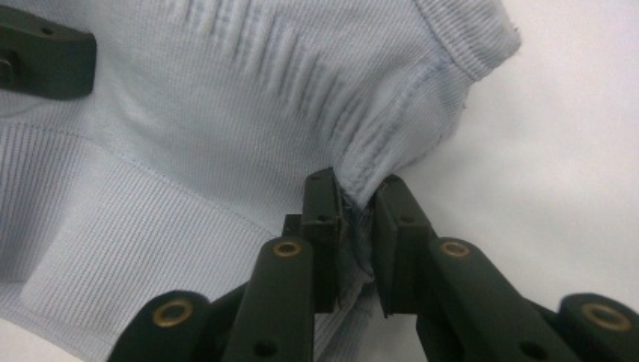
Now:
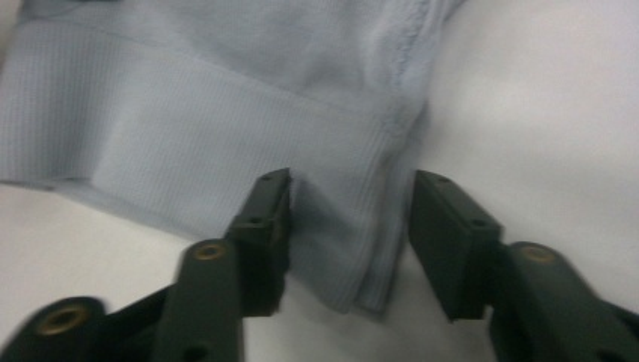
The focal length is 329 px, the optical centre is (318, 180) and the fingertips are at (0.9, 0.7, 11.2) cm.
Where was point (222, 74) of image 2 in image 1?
[156, 152]
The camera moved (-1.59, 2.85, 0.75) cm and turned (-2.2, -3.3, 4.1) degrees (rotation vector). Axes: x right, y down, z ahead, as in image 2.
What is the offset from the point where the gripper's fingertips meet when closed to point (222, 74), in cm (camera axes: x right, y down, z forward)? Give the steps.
In image 1: (156, 152)
Lens distortion: small
With the camera's turn undone = (156, 152) rotated by (2.2, 3.3, -4.1) degrees = (176, 151)
Disparity in y = 151 − 74 = 77 px
Pixels from centre = 151 − 180 = -29 px
Depth = (focal length × move down − pixels from centre × move ahead) / disparity = (329 × 2.85 − (-29) × 0.75) / 77 = (937.65 − (-21.75)) / 77 = 959.4 / 77 = 12.5 cm
Right of the camera = (x − centre x) × depth / focal length = (222 − 318) × 12.5 / 329 = -3.6 cm
Down from the camera = (y − centre y) × depth / focal length = (74 − 180) × 12.5 / 329 = -4.0 cm
Offset = (right, down, depth) − fingertips = (-3.6, -4.0, 12.5) − (0.9, 0.7, 11.2) = (-4.5, -4.7, 1.3) cm
Between the fingers? no
